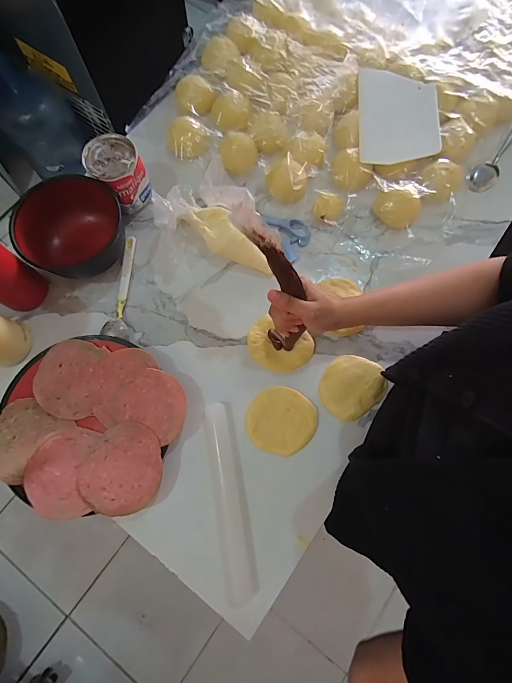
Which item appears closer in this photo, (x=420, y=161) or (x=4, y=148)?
(x=420, y=161)

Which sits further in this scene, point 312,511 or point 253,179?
point 253,179

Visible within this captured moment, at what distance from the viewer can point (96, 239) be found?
1.666ft

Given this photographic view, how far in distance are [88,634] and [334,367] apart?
1304 mm

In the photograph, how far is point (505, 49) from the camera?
57.6 cm

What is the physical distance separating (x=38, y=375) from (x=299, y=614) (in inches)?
47.68

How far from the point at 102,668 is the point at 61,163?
185.1 centimetres

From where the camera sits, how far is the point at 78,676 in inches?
41.91

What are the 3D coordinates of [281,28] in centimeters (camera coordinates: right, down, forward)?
(4.6, -55.9, 59.8)

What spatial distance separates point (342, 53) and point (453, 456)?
672 millimetres

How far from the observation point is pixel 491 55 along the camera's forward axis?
57.0 cm

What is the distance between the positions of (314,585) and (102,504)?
1.123 m

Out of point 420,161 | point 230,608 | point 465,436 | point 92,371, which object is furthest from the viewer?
point 420,161

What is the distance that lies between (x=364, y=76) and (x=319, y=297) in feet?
1.464

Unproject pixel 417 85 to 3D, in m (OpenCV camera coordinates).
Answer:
(0.267, -0.425, 0.556)

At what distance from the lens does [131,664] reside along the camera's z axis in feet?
3.536

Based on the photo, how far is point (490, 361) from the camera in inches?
9.24

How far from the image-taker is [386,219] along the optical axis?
20.22 inches

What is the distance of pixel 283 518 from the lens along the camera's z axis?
42.0 centimetres

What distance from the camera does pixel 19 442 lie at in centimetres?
41.8

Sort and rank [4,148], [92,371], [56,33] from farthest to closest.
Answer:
[4,148] > [56,33] > [92,371]

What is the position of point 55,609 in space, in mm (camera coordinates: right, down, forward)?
(-661, 885, 1105)
